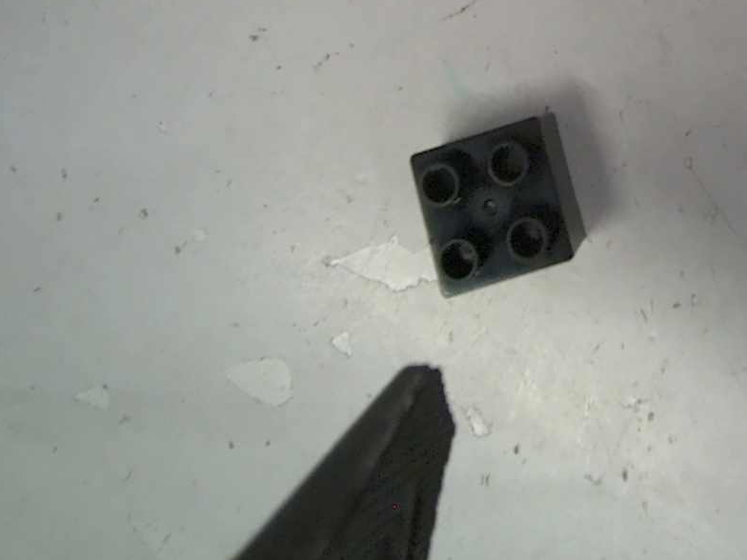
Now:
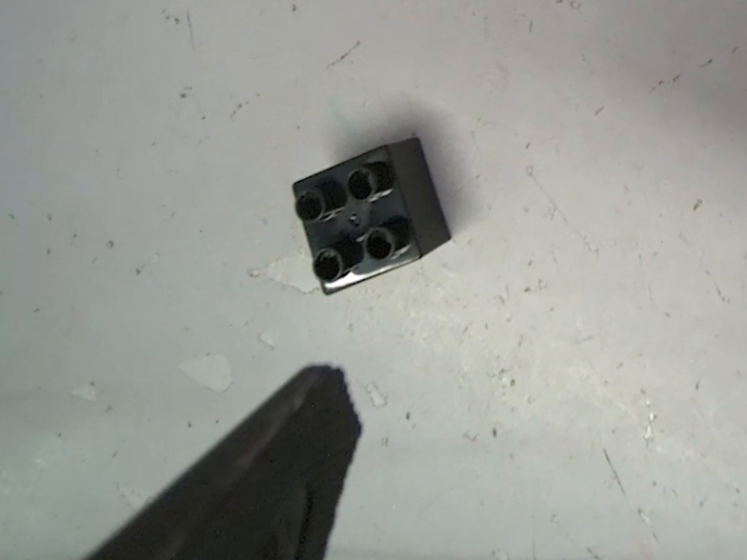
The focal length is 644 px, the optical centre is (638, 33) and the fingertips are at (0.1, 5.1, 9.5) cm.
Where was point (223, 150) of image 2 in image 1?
[301, 109]
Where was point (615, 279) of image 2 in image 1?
out of view
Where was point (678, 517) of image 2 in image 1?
out of view
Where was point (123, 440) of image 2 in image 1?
[141, 460]
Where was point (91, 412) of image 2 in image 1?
[101, 423]
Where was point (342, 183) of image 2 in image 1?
[480, 161]
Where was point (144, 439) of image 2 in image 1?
[169, 460]
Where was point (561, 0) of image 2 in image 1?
out of view
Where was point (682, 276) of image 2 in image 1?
out of view
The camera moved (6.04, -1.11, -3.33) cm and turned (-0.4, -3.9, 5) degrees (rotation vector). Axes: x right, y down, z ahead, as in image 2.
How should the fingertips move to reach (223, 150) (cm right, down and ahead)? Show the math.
In image 1: (301, 109)
Lens distortion: small
With the camera's turn undone = (301, 109) rotated by (0.4, 3.9, -5) degrees = (363, 128)
Disparity in x = 363 - 223 = 140 px
Pixels from centre = 363 - 638 = -275 px
Depth = (focal length * move right - pixels from centre * move ahead) / disparity = (644 * 6.04 - (-275) * (-3.33)) / 140 = (3889.76 - 915.75) / 140 = 2974.01 / 140 = 21.2 cm
Right of the camera ~ -13.7 cm
Down from the camera ~ 3.6 cm
Offset = (right, down, depth) - fingertips = (-13.7, 3.6, 21.2) - (0.1, 5.1, 9.5) = (-13.8, -1.5, 11.7) cm
If I closed now, would that point be between the fingertips? no
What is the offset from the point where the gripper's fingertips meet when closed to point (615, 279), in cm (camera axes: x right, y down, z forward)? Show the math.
In image 1: out of view, so can't triangulate
Depth by eye ~ 19.3 cm
Right of the camera ~ -0.7 cm
Down from the camera ~ 6.9 cm
Offset = (right, down, depth) - fingertips = (-0.7, 6.9, 19.3) - (0.1, 5.1, 9.5) = (-0.8, 1.8, 9.8) cm
If I closed now, would that point be between the fingertips? no
